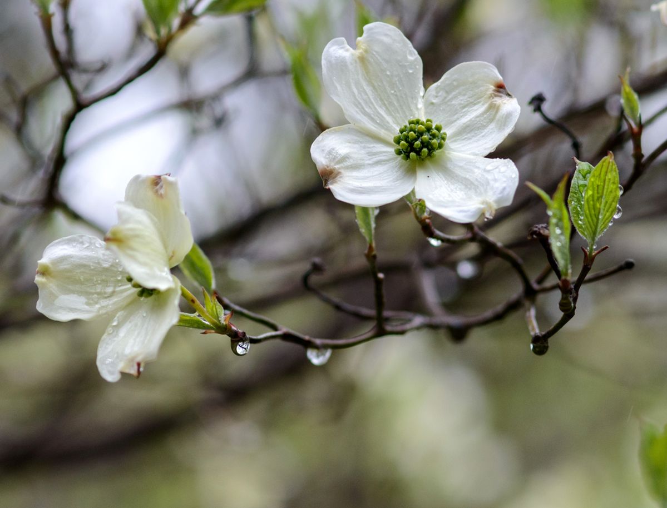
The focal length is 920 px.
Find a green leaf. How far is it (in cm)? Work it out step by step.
Location: (561, 229)
Edges: (561, 180), (562, 276)
Span in pixels = √((562 - 561)² + (276 - 180)²) = 96 px
True span ≈ 2.4 cm
Distance from the camera = focal length · true span / span in pixels = 920 · 2.4 / 96 = 23.0 cm
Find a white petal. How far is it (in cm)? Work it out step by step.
Location: (375, 79)
Edges: (341, 37), (403, 124)
Span in pixels = √((403 - 341)² + (124 - 37)²) = 107 px
True span ≈ 3.2 cm
Distance from the camera = focal length · true span / span in pixels = 920 · 3.2 / 107 = 27.5 cm
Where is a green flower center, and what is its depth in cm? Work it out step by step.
Location: (419, 139)
Edges: (394, 150), (446, 133)
Span in pixels = √((446 - 394)² + (150 - 133)²) = 55 px
True span ≈ 1.7 cm
Distance from the camera = focal length · true span / span in pixels = 920 · 1.7 / 55 = 28.4 cm
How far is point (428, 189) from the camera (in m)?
0.265
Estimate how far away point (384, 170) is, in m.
0.272
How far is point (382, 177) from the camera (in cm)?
26.9
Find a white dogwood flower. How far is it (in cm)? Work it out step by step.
Location: (415, 129)
Edges: (322, 79), (515, 184)
Span in pixels = √((515 - 322)² + (184 - 79)²) = 220 px
True span ≈ 6.5 cm
Distance from the camera = focal length · true span / span in pixels = 920 · 6.5 / 220 = 27.2 cm
